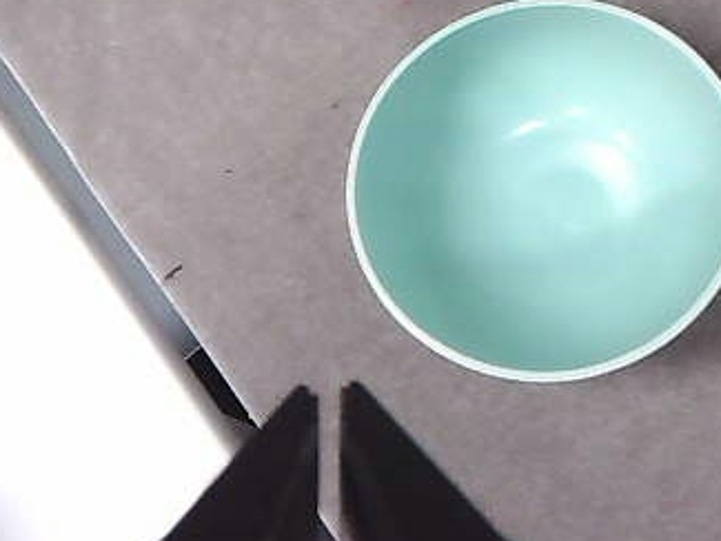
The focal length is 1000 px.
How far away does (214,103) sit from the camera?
401 mm

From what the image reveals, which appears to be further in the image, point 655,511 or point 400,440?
point 655,511

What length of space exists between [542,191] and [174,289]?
0.477 ft

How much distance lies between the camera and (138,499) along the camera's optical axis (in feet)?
1.225

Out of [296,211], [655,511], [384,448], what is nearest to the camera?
[384,448]

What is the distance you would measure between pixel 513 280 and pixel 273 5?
0.152 meters

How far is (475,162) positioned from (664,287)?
0.078 m

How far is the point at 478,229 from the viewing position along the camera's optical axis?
356mm

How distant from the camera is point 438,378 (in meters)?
0.357

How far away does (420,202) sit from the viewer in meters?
0.348

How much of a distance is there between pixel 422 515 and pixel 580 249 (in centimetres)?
26.8

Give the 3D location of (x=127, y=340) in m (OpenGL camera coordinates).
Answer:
(-0.090, -0.027, -0.388)

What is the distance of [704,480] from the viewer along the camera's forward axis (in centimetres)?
32.7

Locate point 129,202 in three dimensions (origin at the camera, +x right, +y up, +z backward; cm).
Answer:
(-9.4, 2.7, -40.2)

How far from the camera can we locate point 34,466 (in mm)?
387

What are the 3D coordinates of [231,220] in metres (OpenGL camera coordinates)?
(-0.050, 0.019, -0.389)

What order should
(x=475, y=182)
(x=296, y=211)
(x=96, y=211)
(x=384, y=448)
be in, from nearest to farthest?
(x=384, y=448)
(x=475, y=182)
(x=296, y=211)
(x=96, y=211)

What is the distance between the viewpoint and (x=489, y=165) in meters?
0.357

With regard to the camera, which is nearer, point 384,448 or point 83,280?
point 384,448

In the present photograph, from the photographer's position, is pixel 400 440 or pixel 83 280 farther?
pixel 83 280

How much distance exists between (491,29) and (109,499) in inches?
8.62

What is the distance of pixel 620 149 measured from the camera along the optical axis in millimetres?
344

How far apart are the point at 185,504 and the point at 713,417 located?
0.184 m
